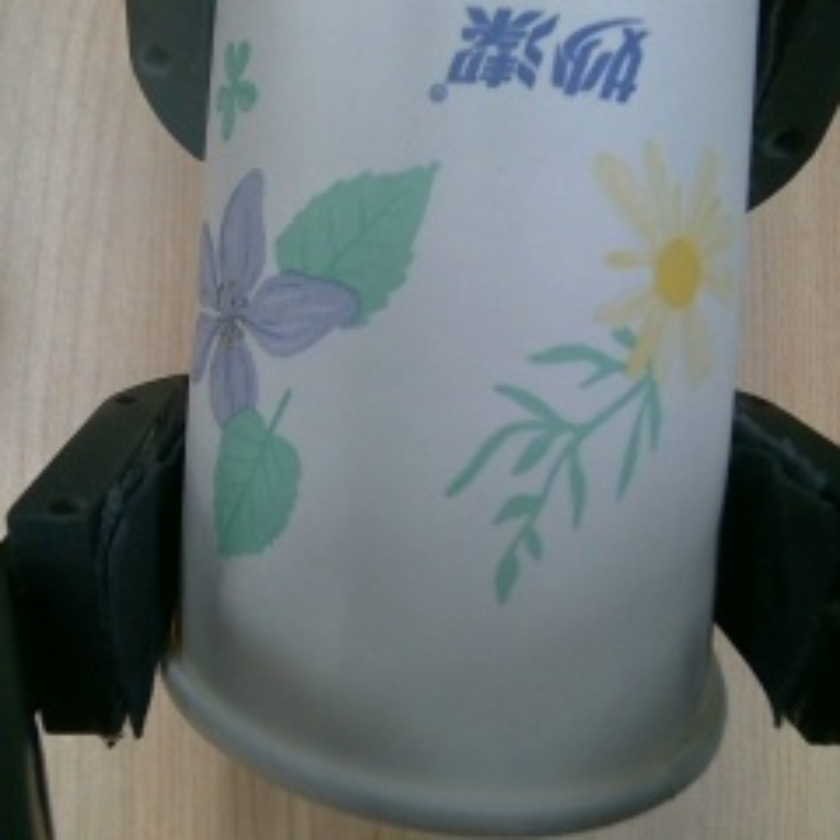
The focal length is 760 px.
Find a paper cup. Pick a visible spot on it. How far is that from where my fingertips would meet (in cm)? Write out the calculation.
Where the fingertips would meet: pixel (421, 434), depth ~ 11.2 cm
Paper cup: pixel (474, 257), depth ~ 5.5 cm
Ahead = object depth - fingertip depth = 5.5 - 11.2 = -5.7 cm
Right of the fingertips ~ -0.1 cm
Down from the fingertips ~ -1.4 cm
Total distance = sqrt(ahead**2 + right**2 + down**2) = sqrt((-5.7)**2 + (-0.1)**2 + (-1.4)**2) = 5.9 cm
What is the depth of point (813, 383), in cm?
17.0
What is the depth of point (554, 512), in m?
0.058
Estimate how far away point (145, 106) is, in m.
0.155
